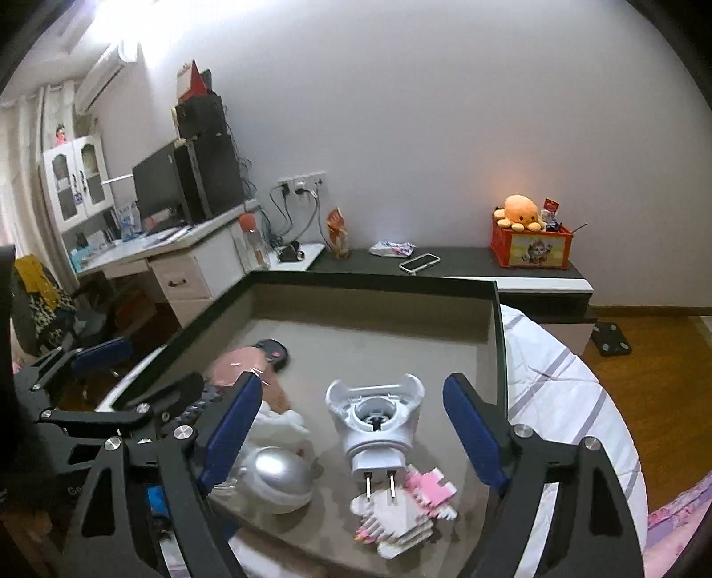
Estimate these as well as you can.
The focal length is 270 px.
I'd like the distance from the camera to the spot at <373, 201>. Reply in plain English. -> 1.154 m.
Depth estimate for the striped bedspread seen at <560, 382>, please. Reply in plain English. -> That's 0.177 m.
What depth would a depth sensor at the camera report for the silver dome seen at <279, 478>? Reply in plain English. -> It's about 0.124 m away.
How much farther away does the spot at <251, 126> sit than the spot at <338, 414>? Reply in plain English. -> Approximately 0.901 m.
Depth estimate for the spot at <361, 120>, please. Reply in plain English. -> 0.955 m.
